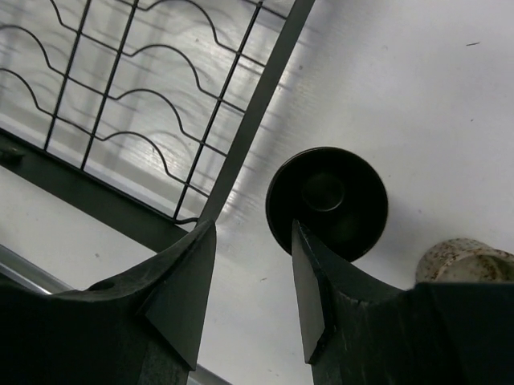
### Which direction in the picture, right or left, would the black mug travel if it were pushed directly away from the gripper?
right

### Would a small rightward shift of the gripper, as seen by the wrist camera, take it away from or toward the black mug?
toward

